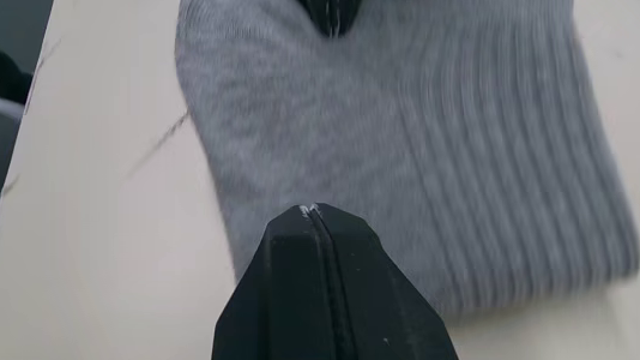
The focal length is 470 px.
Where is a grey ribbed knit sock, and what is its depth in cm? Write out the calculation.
Pixel: (444, 124)
Endpoints: (211, 165), (588, 81)
Size in the image = √((588 - 211)² + (165 - 81)²) = 386 px
Physical size ≈ 10.6 cm
Distance = focal length × physical size / size in the image = 470 × 10.6 / 386 = 12.9 cm
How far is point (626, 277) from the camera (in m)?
0.101
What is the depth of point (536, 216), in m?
0.109
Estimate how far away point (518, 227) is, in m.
0.108
